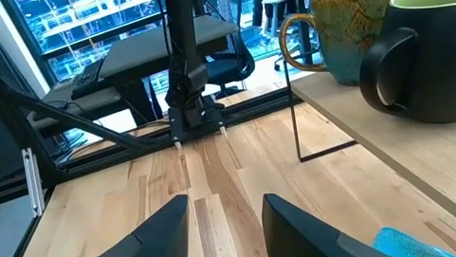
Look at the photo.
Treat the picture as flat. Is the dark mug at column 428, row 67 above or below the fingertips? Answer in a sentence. In the picture, the dark mug at column 428, row 67 is above the fingertips.
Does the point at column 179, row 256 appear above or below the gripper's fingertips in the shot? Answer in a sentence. The point at column 179, row 256 appears below the gripper's fingertips in the shot.
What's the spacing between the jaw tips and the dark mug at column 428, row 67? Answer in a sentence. The gap from the gripper tips to the dark mug at column 428, row 67 is around 238 millimetres.
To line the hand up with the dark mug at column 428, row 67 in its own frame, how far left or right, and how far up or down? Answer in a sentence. The sideways and vertical offset from the gripper's axis to the dark mug at column 428, row 67 is 174 millimetres right and 35 millimetres up.
